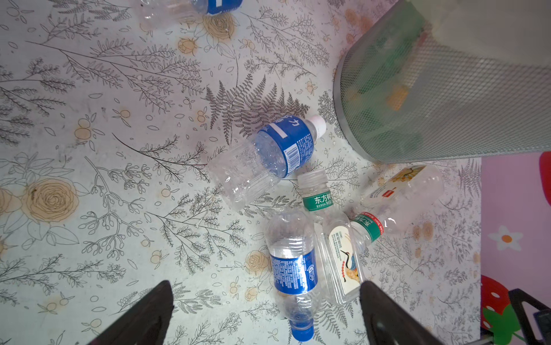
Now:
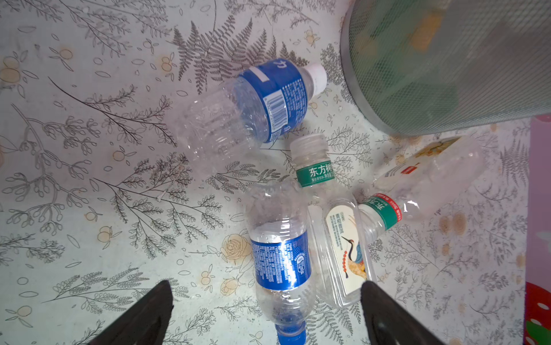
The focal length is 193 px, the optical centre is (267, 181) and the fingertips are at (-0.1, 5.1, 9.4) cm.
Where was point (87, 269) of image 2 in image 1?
[142, 286]
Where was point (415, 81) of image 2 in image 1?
[391, 130]
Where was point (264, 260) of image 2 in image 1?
[284, 271]
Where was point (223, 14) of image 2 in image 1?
[244, 73]
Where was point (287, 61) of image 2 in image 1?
[299, 119]
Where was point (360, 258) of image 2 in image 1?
[354, 266]
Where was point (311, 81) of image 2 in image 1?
[315, 130]
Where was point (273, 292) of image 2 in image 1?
[290, 296]
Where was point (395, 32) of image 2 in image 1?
[376, 93]
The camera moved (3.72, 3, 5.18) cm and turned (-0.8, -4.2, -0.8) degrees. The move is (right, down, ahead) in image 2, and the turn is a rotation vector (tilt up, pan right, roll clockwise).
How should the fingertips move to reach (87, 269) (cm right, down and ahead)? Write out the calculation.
In image 1: (142, 286)
Lens distortion: small
Without the rotation = (142, 286) rotated by (0.8, 4.2, 0.8) degrees = (161, 277)
Shift in x = 161 - 87 = 74 px
Pixels from centre = 161 - 267 = -106 px
Depth = (focal length * move right - pixels from centre * move ahead) / shift = (193 * 3.72 - (-106) * 5.18) / 74 = (717.96 - (-549.08)) / 74 = 1267.04 / 74 = 17.1 cm
Right of the camera ≈ -16.0 cm
Down from the camera ≈ 7.3 cm
From the fingertips = (right, down, depth) - fingertips = (-16.0, 7.3, 17.1) - (-0.1, 5.1, 9.4) = (-15.9, 2.2, 7.7) cm
Between the fingers? no
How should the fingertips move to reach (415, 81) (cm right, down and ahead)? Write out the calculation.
In image 1: (391, 130)
Lens distortion: small
Without the rotation = (391, 130) rotated by (0.8, 4.2, 0.8) degrees = (413, 126)
Shift in y = 126 - 81 = 45 px
Pixels from centre = 126 - 181 = -55 px
Depth = (focal length * move down - pixels from centre * move ahead) / shift = (193 * 3 - (-55) * 5.18) / 45 = (579 - (-284.9)) / 45 = 863.9 / 45 = 19.2 cm
Right of the camera ≈ 14.8 cm
Down from the camera ≈ -9.3 cm
From the fingertips = (right, down, depth) - fingertips = (14.8, -9.3, 19.2) - (-0.1, 5.1, 9.4) = (14.9, -14.4, 9.8) cm
Between the fingers? no
